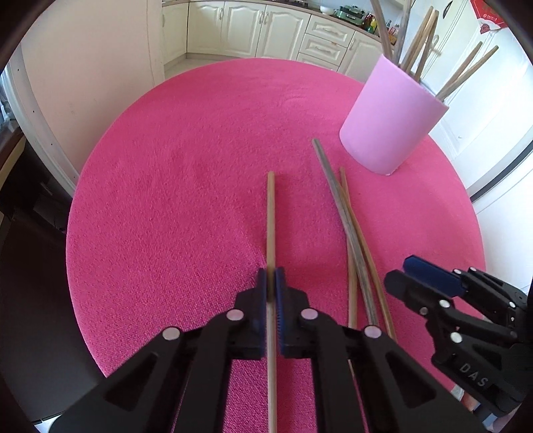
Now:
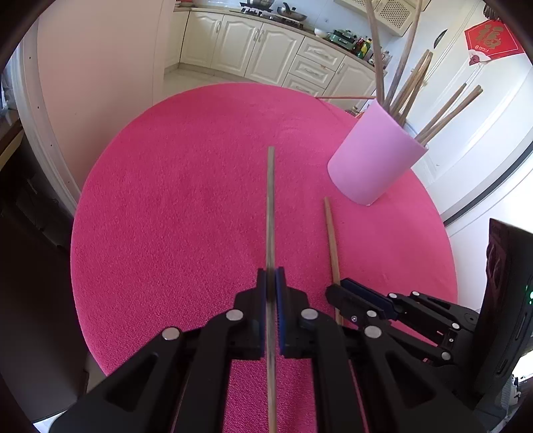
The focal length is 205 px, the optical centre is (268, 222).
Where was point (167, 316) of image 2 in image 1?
[153, 304]
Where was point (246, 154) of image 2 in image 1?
[244, 125]
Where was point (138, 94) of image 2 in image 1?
[136, 84]
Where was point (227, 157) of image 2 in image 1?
[223, 130]
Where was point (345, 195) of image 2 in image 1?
[361, 163]
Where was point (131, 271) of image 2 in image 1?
[119, 257]
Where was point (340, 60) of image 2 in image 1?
[350, 36]
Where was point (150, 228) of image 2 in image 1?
[139, 211]
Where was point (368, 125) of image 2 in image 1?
[377, 81]
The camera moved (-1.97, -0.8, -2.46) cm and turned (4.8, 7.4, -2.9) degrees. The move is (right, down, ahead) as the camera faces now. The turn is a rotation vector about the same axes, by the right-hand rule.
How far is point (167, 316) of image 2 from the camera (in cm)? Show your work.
Same point in image 1: (153, 304)
Lens distortion: too large to triangulate
Depth by eye ≈ 12.0 cm
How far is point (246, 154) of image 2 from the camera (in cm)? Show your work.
Same point in image 1: (244, 125)
Lens distortion: too large to triangulate
Depth by eye ≈ 22.2 cm
